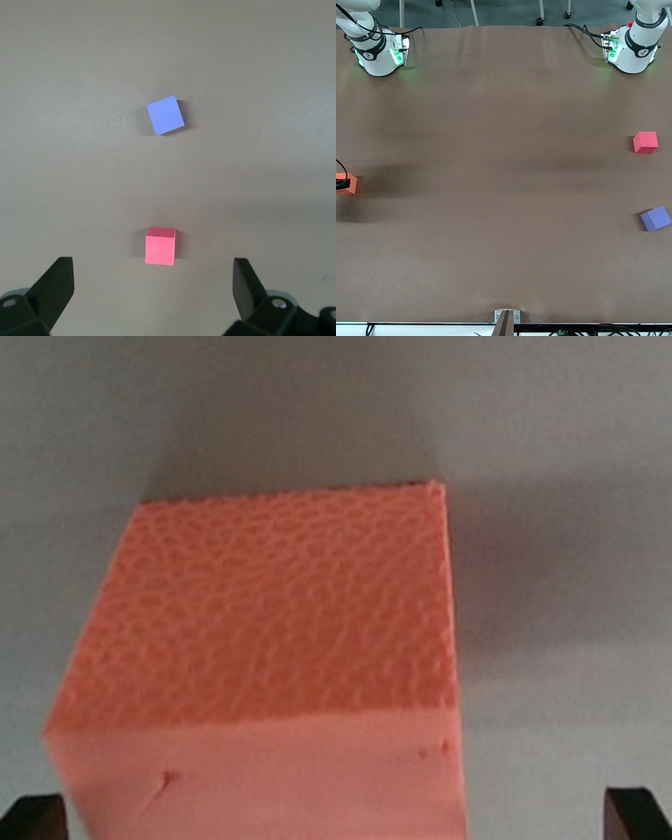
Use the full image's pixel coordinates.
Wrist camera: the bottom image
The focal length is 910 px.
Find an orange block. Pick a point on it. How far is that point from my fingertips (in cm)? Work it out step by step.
Where the fingertips would meet: at (337, 805), depth ≈ 16.4 cm
Orange block: at (272, 683), depth ≈ 13.3 cm
Ahead = object depth - fingertip depth = 13.3 - 16.4 = -3.1 cm
Right of the fingertips ≈ -0.7 cm
Down from the fingertips ≈ -2.9 cm
Total distance = √(ahead² + right² + down²) = √((-3.1)² + (-0.7)² + (-2.9)²) = 4.3 cm
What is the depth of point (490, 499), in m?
0.179
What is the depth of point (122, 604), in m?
0.152
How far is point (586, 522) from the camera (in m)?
0.182
